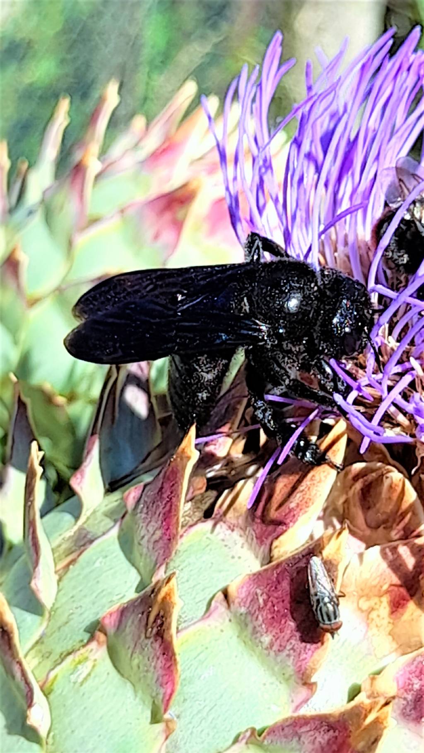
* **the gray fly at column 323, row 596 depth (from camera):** 14 cm
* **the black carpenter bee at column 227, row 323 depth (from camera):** 15 cm
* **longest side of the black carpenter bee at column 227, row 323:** 3 cm
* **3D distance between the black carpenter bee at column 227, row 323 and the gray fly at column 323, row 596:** 3 cm
